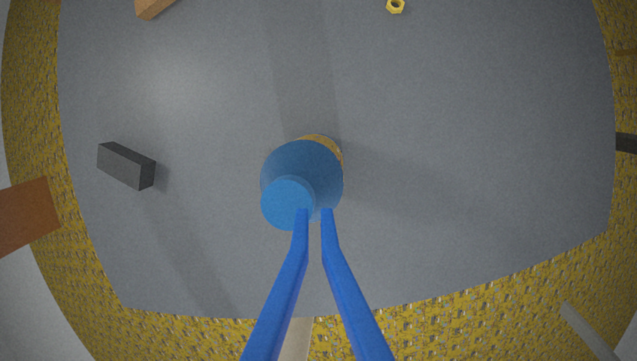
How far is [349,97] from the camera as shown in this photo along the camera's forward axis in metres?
0.279

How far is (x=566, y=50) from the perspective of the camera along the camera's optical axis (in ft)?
0.729

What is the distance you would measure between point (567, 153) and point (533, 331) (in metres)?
2.374

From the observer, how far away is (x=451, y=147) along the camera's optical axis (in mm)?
280

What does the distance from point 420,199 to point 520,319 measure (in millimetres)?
2158

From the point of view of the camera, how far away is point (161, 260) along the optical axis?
14.23 inches

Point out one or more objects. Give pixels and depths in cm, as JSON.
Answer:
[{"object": "bottle", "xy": [294, 187], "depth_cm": 13.7}, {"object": "nut", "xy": [395, 9], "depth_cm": 24.0}, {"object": "block", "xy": [126, 165], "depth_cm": 29.0}]

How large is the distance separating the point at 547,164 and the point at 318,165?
34.9cm

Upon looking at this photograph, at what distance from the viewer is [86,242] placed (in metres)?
1.618

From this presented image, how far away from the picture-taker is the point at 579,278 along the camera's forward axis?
1.274 m

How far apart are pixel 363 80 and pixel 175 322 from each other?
2277 millimetres

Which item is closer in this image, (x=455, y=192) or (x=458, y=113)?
(x=458, y=113)

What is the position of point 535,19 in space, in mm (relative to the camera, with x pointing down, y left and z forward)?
(-232, -313, 221)

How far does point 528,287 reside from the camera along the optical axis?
1.326 meters

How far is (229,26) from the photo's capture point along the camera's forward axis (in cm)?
27.0

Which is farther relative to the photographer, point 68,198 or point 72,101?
point 68,198

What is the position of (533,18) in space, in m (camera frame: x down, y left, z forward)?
(-0.232, -0.309, 0.221)

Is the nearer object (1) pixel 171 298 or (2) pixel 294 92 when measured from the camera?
(2) pixel 294 92
